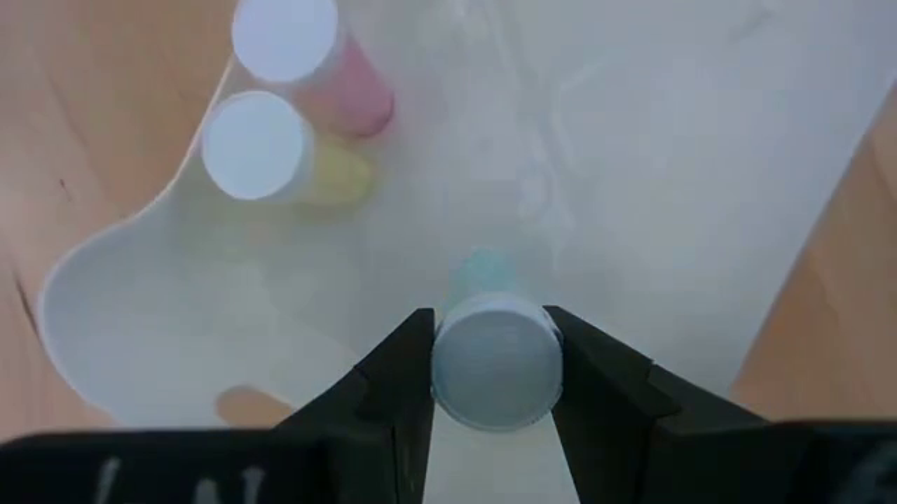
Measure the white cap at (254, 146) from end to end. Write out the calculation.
Physical span ≈ 2.7 cm
Edge pixels: (202, 146), (313, 146)
Span in pixels = 313 - 202 = 111 px
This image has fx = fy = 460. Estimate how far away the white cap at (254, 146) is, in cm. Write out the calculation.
Distance = focal length × physical span / span in pixels = 460 × 2.7 / 111 = 11.2 cm
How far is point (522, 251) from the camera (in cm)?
16.6
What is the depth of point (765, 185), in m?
0.159
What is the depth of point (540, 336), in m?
0.084
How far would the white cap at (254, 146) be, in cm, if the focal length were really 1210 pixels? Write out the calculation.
Distance = focal length × physical span / span in pixels = 1210 × 2.7 / 111 = 29.4 cm
